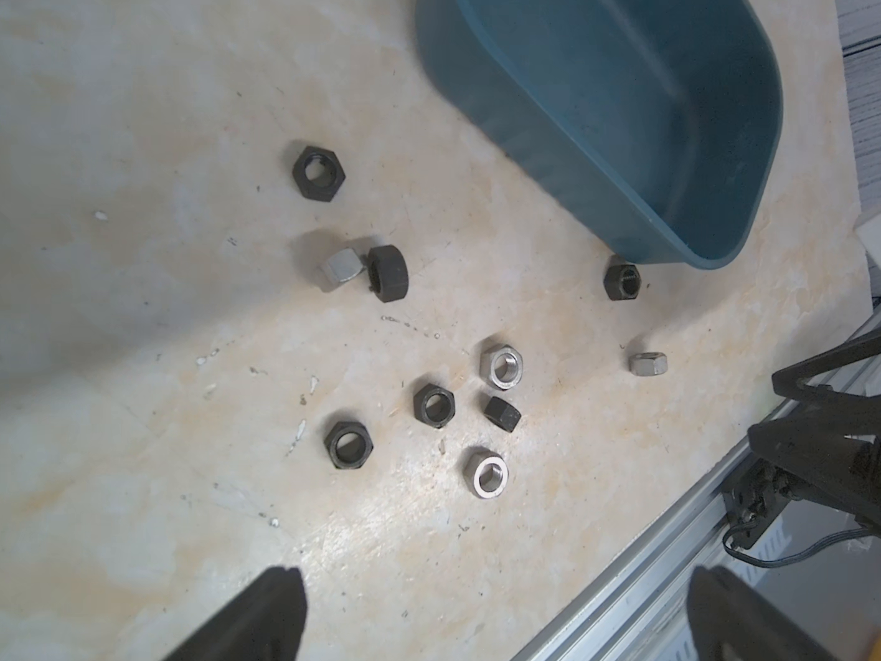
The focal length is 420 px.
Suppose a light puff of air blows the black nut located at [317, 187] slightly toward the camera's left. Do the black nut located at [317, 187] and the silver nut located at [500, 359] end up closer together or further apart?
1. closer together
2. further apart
2.
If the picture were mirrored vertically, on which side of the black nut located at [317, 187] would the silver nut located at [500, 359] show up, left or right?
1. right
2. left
1.
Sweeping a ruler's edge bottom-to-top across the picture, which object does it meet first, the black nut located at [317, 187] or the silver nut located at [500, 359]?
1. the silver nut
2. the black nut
1.
